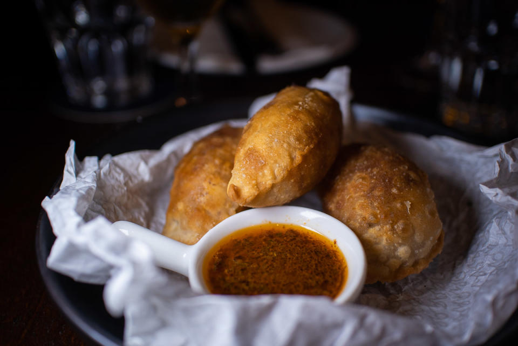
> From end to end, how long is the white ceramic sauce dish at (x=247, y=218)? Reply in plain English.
Around 110 millimetres long.
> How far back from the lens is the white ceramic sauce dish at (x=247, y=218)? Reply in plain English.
330 millimetres from the camera.
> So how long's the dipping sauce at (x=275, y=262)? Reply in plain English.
Best guess, 63 millimetres.
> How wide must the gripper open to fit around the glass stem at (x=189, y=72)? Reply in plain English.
Something like 12 millimetres.
